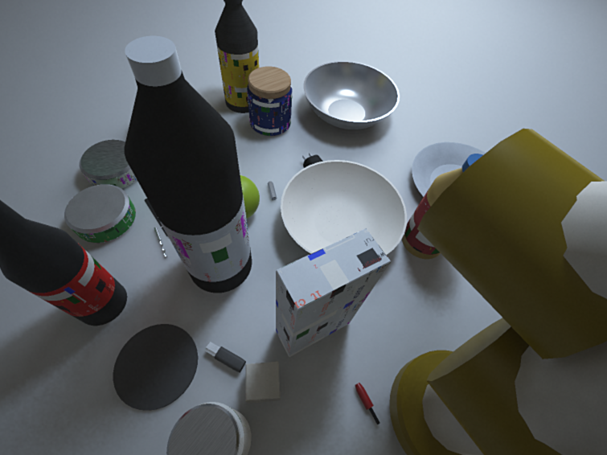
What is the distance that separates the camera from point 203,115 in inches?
9.43

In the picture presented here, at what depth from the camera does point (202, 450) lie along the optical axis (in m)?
0.255

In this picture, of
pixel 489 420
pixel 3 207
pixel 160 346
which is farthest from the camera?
pixel 160 346

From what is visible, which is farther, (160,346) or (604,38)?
(604,38)

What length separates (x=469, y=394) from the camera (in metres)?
0.241

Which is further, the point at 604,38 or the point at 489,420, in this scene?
the point at 604,38

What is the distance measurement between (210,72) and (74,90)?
0.864ft

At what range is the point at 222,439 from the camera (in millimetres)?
260

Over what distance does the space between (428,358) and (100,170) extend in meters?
0.526

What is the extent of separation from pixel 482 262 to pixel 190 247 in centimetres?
26.3

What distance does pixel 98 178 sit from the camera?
0.491 meters

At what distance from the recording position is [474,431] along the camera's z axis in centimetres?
24.7

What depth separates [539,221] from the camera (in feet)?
0.574

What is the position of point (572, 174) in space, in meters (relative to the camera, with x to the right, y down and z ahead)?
(0.149, -0.029, 0.182)

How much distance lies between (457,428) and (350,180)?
0.357m

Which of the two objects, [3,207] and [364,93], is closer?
[3,207]

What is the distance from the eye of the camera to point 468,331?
0.441 meters

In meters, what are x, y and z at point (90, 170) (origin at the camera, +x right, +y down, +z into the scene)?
(-0.322, -0.086, 0.494)

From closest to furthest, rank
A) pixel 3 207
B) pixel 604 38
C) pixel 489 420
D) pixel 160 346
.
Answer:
pixel 489 420, pixel 3 207, pixel 160 346, pixel 604 38

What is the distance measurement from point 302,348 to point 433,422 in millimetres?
158

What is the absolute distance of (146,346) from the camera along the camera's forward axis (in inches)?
15.74

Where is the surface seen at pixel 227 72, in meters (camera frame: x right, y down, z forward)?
(-0.134, -0.271, 0.569)

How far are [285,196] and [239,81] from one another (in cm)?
24.9
